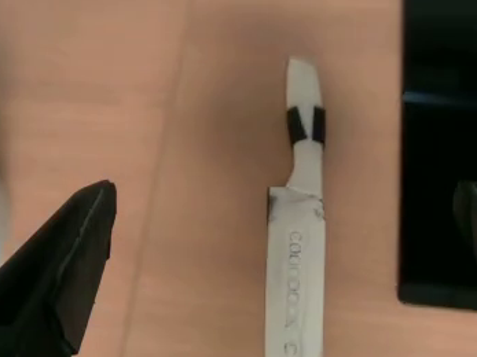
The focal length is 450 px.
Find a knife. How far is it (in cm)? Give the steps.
Position in the image: (298, 300)
Endpoints: (266, 236), (324, 237)
Apparent span = sqrt((324 - 266)**2 + (237 - 236)**2) = 58 px
Real span ~ 4.4 cm
Depth = focal length * real span / apparent span = 450 * 4.4 / 58 = 34.1 cm
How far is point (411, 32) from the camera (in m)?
0.41
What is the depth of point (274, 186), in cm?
36.8
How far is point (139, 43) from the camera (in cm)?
42.0
